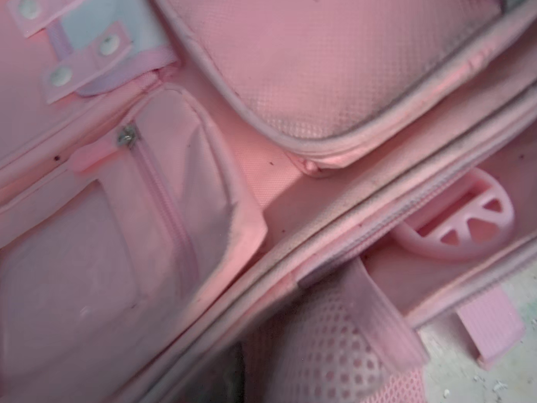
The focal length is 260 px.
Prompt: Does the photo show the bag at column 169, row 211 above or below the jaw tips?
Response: above

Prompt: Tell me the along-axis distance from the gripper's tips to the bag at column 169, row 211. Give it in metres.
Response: 0.028 metres

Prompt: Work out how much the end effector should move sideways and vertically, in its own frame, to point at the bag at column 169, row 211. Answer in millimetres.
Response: left 40 millimetres, up 39 millimetres

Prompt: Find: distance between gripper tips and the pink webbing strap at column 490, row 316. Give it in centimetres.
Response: 17.0 centimetres

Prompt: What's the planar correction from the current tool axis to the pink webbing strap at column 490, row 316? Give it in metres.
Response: right 0.148 metres, down 0.056 metres

